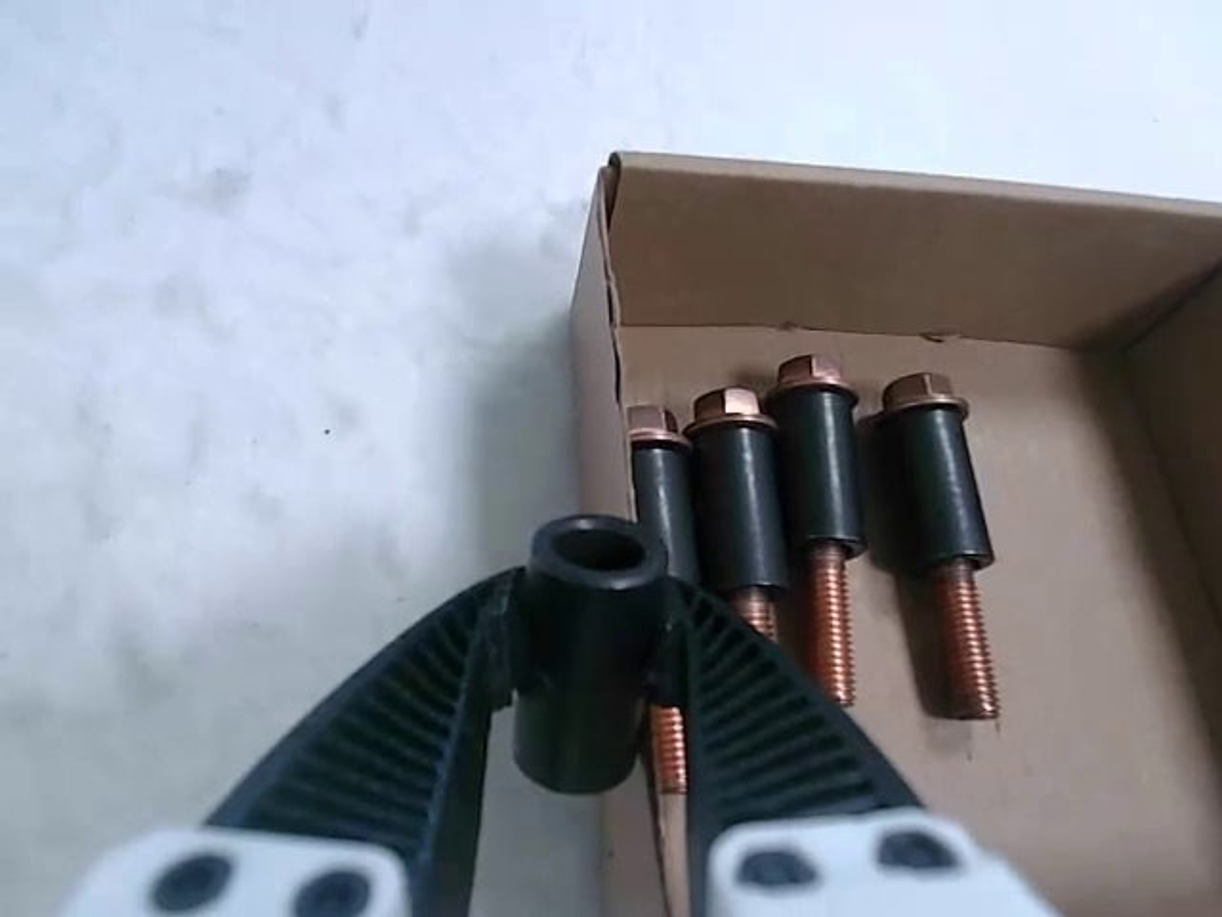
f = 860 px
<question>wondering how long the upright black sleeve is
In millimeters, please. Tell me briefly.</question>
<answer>Somewhere around 42 mm.</answer>
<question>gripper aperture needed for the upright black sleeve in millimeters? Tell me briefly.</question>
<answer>My estimate is 21 mm.</answer>
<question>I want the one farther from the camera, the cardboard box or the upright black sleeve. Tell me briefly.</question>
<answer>The cardboard box is the farther one.</answer>
